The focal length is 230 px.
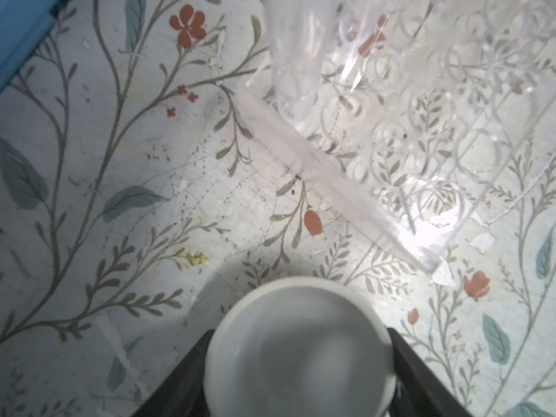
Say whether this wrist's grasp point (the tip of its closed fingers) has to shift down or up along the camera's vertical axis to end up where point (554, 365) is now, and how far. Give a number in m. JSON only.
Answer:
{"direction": "down", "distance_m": 0.018}

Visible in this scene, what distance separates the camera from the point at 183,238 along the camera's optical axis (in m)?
0.10

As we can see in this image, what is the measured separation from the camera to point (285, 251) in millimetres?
103

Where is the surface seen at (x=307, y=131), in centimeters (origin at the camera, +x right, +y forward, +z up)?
(1.3, 10.1, 3.1)

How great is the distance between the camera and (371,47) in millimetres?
99

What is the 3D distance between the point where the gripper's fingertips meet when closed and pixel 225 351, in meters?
0.03

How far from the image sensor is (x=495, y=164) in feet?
0.32

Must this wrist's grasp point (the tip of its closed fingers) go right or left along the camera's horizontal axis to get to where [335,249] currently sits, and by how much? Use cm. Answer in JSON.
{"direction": "right", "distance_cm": 1.8}

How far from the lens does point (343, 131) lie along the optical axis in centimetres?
10.0

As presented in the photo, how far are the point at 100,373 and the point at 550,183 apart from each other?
0.21 meters

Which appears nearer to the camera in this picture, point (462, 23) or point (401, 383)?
point (401, 383)

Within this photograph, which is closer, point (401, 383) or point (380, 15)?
point (401, 383)

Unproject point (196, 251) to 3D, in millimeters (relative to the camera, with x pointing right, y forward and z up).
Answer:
(-34, 104, -17)

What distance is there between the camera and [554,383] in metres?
0.10

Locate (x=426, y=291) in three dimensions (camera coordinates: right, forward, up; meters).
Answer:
(0.068, 0.100, -0.035)

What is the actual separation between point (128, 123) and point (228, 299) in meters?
0.08

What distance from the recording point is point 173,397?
0.07 meters

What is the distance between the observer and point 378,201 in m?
0.10

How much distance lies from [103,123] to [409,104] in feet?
0.43

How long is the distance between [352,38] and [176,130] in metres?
0.08

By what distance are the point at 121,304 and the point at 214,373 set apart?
0.05 metres

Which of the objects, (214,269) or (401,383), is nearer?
(401,383)

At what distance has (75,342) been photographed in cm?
10.7

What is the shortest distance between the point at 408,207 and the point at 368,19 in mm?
79

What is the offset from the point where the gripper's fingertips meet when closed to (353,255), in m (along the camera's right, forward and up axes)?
(0.026, 0.008, 0.032)
